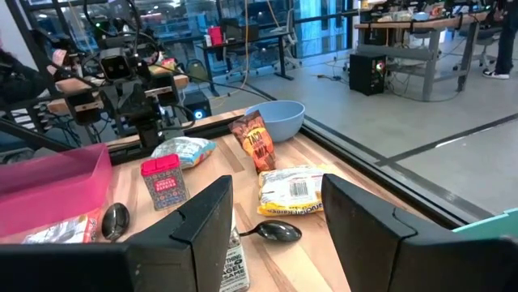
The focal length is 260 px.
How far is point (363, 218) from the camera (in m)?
0.078
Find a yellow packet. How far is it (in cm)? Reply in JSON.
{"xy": [290, 186], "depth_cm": 43.2}
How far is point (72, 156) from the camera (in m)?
0.599
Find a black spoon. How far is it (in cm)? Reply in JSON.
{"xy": [116, 219], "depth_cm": 42.9}
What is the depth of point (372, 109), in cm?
304.1
